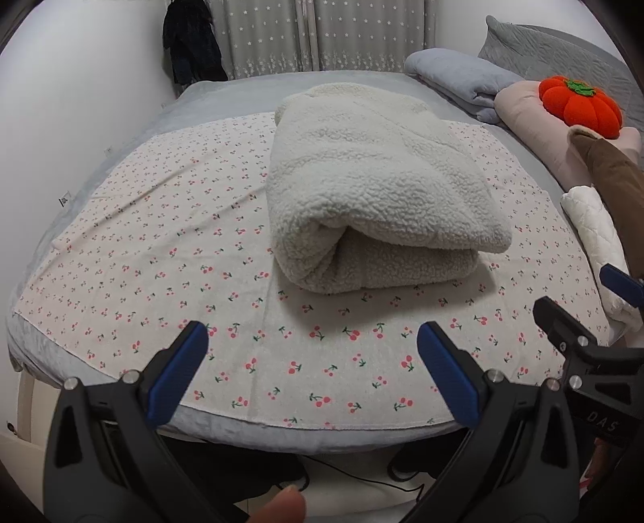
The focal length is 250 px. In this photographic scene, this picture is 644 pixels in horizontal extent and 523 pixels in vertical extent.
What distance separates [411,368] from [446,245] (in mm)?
113

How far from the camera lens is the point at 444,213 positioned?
0.181 m

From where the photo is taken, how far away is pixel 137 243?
13.17 inches

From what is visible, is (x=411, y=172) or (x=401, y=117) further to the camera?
(x=401, y=117)

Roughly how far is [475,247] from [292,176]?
0.180m

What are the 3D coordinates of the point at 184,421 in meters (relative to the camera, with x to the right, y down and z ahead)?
(-0.122, 0.154, 0.177)

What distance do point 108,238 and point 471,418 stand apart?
1.775ft

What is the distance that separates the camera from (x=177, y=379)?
0.081 m

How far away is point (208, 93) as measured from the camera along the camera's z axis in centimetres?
111.8

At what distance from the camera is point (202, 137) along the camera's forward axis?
0.588 meters

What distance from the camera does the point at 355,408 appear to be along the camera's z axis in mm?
180

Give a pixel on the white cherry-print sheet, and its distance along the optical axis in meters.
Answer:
(160,250), 0.321 meters

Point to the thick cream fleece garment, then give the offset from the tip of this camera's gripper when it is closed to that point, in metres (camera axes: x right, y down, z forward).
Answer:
[374, 189], offset (0.046, -0.087, 0.044)

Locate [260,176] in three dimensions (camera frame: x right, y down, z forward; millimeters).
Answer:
(-89, -143, 399)

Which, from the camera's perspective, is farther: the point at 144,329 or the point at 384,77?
the point at 384,77

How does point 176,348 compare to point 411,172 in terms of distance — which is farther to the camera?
point 411,172

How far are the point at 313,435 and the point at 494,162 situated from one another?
62.2cm

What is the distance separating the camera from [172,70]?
1.600 m

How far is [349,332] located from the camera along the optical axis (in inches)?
8.75
